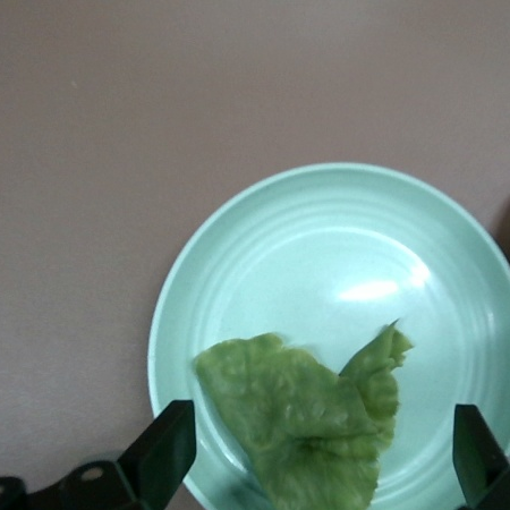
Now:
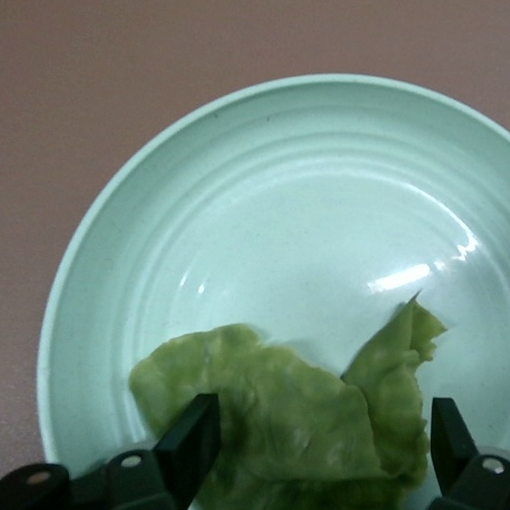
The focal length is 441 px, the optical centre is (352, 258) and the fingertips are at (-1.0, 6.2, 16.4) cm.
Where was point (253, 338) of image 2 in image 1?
[279, 342]
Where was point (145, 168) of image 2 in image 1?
[218, 222]
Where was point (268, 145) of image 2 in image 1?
[298, 207]
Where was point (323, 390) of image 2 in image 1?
[327, 379]
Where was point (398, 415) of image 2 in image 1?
[383, 400]
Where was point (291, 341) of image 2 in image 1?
[307, 345]
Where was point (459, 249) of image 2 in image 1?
[425, 286]
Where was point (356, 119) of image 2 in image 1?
[360, 191]
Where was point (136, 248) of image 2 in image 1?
[205, 276]
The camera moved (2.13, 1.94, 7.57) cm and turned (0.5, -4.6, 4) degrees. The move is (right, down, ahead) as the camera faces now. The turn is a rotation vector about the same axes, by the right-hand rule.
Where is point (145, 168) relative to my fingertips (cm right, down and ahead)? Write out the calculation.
Match in image 1: (218, 222)
Lens distortion: small
Without the rotation = (218, 222) rotated by (-0.5, 4.6, -4) degrees = (254, 235)
Disparity in x = 254 - 145 = 109 px
Pixels from centre = 254 - 352 = -98 px
Depth = (focal length · move right - pixels from centre · move ahead) / disparity = (441 · 2.13 - (-98) · 7.57) / 109 = (939.33 - (-741.86)) / 109 = 1681.19 / 109 = 15.4 cm
Right of the camera = (x - centre x) · depth / focal length = (145 - 352) · 15.4 / 441 = -7.2 cm
Down from the camera = (y - centre y) · depth / focal length = (168 - 258) · 15.4 / 441 = -3.1 cm
From the fingertips = (right, down, depth) - fingertips = (-7.2, -3.1, 15.4) - (-1.0, 6.2, 16.4) = (-6.2, -9.3, -1.0) cm
Between the fingers? no
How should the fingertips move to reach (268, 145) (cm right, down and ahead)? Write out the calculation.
Match in image 1: (298, 207)
Lens distortion: small
Without the rotation = (298, 207) rotated by (-0.5, 4.6, -4) degrees = (330, 214)
Disparity in y = 214 - 145 = 69 px
Pixels from centre = 214 - 258 = -44 px
Depth = (focal length · move down - pixels from centre · move ahead) / disparity = (441 · 1.94 - (-44) · 7.57) / 69 = (855.54 - (-333.08)) / 69 = 1188.62 / 69 = 17.2 cm
Right of the camera = (x - centre x) · depth / focal length = (268 - 352) · 17.2 / 441 = -3.3 cm
Down from the camera = (y - centre y) · depth / focal length = (145 - 258) · 17.2 / 441 = -4.4 cm
From the fingertips = (right, down, depth) - fingertips = (-3.3, -4.4, 17.2) - (-1.0, 6.2, 16.4) = (-2.3, -10.6, 0.8) cm
Between the fingers? no
